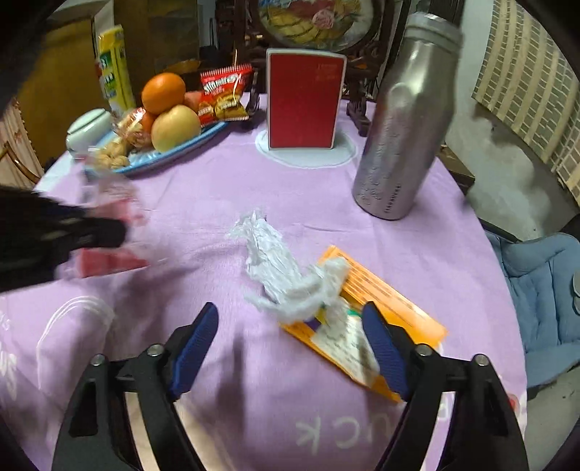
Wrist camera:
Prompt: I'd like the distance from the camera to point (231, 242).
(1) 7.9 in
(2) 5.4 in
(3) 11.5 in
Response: 1

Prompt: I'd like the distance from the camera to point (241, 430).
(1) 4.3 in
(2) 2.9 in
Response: 1

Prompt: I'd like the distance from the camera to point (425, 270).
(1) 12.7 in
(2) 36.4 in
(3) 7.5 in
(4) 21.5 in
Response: 3

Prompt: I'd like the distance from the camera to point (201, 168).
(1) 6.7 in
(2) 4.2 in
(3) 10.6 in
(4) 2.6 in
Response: 3

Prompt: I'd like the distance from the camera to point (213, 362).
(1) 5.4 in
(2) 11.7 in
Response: 1

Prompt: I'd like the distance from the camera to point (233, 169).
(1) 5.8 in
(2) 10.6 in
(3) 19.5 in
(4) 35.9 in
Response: 2

